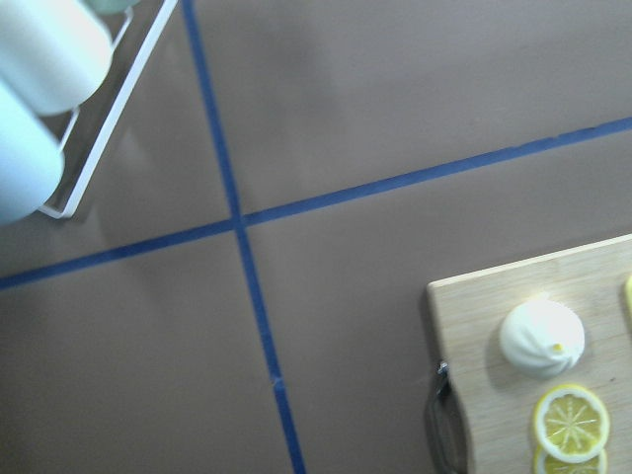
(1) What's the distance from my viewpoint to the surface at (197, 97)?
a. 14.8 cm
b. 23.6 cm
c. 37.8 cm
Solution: c
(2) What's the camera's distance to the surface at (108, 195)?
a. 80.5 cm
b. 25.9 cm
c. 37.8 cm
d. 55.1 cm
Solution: c
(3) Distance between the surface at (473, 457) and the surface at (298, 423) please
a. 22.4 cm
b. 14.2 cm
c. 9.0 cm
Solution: b
